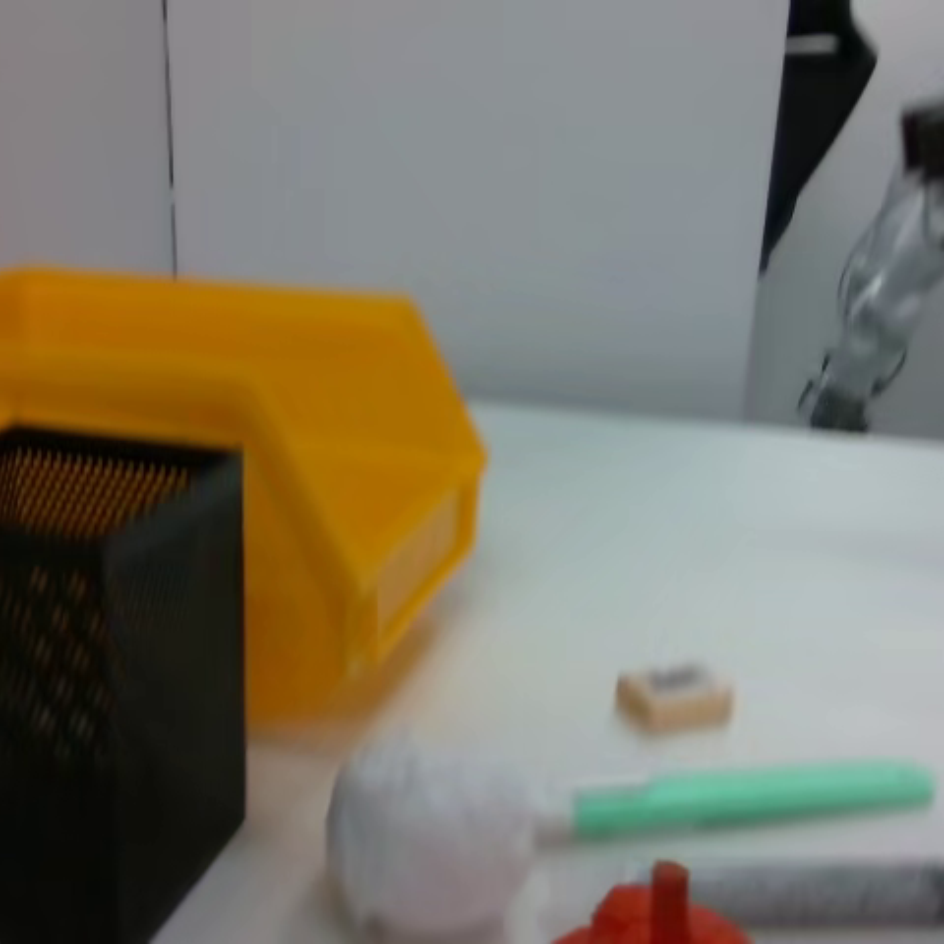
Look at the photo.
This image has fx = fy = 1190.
(1) How long is the eraser seen at (663, 699) in reality in mm? No need to be exact.
Solution: 37
(2) From this photo, how wide is the eraser seen at (663, 699) in mm? No need to be exact.
Solution: 20
